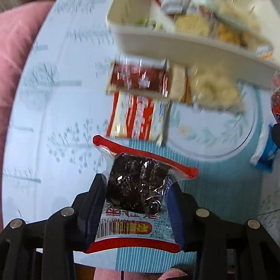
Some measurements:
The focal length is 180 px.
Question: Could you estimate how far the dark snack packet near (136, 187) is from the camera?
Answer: The depth is 0.110 m.

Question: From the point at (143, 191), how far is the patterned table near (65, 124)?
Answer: approx 0.193 m

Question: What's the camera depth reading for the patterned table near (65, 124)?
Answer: That's 0.252 m.

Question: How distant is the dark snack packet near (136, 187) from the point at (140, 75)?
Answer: They're about 0.173 m apart.

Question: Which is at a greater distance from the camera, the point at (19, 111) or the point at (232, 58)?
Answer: My answer is the point at (19, 111).

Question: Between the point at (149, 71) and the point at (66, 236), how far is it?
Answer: Just about 0.223 m.

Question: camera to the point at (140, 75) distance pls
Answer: Roughly 0.235 m from the viewpoint.

